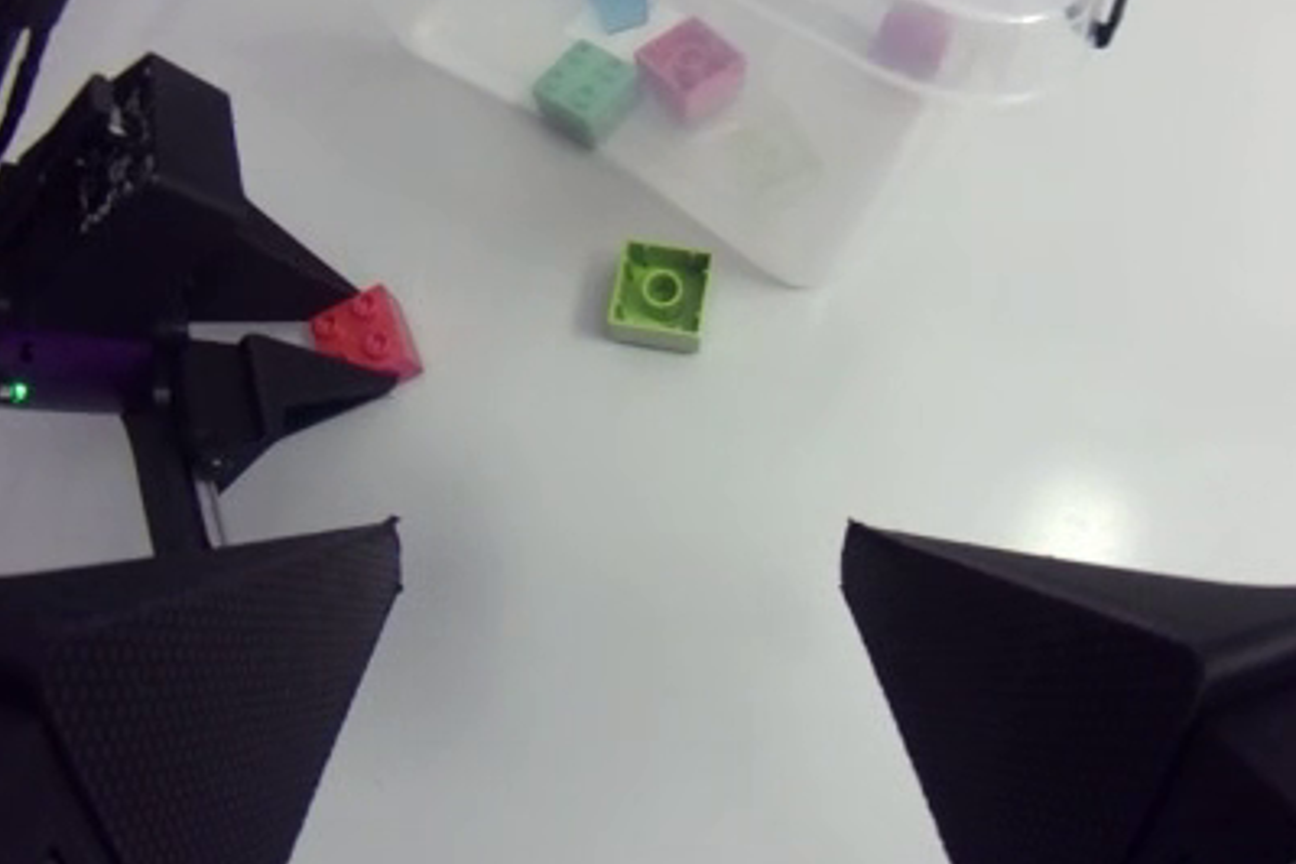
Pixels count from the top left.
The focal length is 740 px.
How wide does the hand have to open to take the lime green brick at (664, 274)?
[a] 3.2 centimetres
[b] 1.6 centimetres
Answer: a
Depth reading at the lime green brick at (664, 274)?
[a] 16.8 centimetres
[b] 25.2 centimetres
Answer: b
